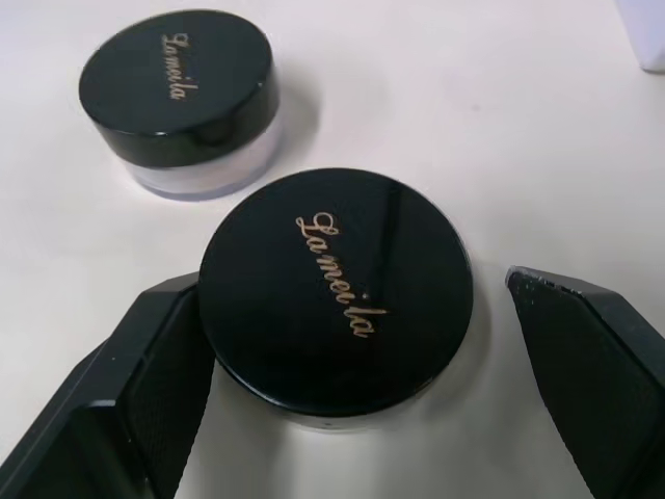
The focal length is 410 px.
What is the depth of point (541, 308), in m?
0.083
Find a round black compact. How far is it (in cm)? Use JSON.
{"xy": [336, 286], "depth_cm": 7.7}
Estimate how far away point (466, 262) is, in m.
0.078
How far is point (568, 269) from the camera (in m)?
0.101
